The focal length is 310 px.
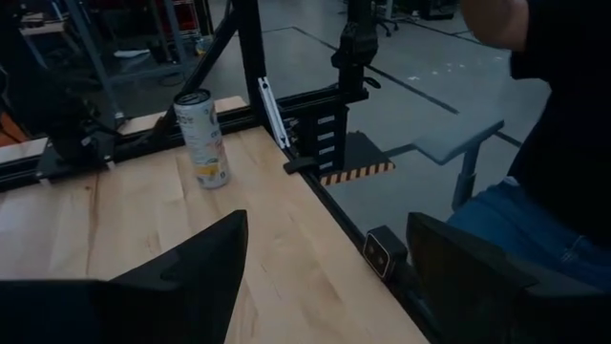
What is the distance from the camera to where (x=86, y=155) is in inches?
22.45

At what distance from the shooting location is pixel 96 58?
7.089ft

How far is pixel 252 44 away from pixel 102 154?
35.3 cm

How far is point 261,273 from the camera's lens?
1.291 feet

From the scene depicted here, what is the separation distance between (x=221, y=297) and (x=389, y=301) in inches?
12.82

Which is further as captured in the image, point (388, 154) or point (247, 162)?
point (388, 154)

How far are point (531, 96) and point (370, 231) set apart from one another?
2996 mm

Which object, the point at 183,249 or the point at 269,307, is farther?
the point at 269,307

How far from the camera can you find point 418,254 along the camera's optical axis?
0.099 m

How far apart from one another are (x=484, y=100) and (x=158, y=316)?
3.014m

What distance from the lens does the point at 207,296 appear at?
0.070 m

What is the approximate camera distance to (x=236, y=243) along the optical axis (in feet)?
0.290

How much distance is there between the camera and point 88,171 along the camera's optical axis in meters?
0.580

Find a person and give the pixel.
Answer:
(559,143)

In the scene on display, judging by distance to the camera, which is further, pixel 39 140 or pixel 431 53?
pixel 431 53

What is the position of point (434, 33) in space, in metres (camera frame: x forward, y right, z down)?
(4.189, 1.736, -1.923)

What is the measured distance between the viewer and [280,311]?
0.353m

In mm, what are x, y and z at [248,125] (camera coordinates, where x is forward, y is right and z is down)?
(689, -131, -110)
